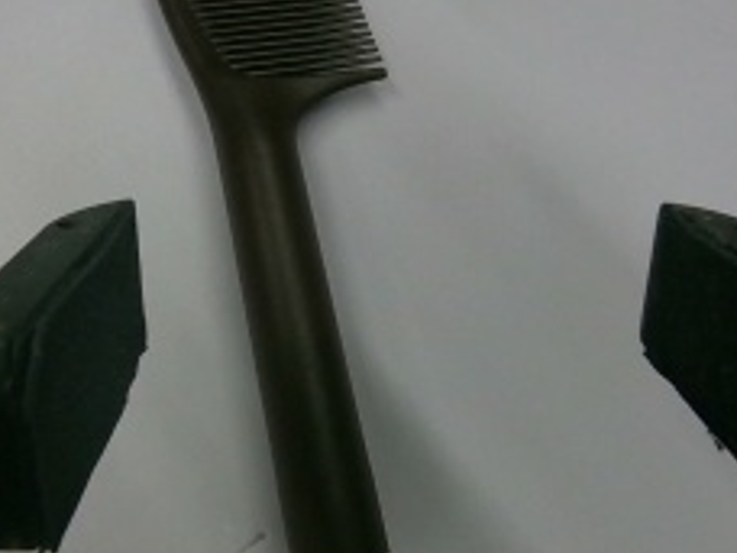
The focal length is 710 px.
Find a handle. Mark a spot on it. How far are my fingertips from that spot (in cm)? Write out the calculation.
Where the fingertips would meet: at (387, 240), depth ~ 11.2 cm
Handle: at (324, 483), depth ~ 13.5 cm
Forward = object depth - fingertip depth = 13.5 - 11.2 = 2.3 cm
Right of the fingertips ~ -1.0 cm
Down from the fingertips ~ 4.8 cm
Straight-line distance = sqrt(forward**2 + right**2 + down**2) = sqrt(2.3**2 + (-1.0)**2 + 4.8**2) = 5.4 cm
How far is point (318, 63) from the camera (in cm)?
17.6
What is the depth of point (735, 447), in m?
0.082
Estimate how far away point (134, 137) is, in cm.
17.1
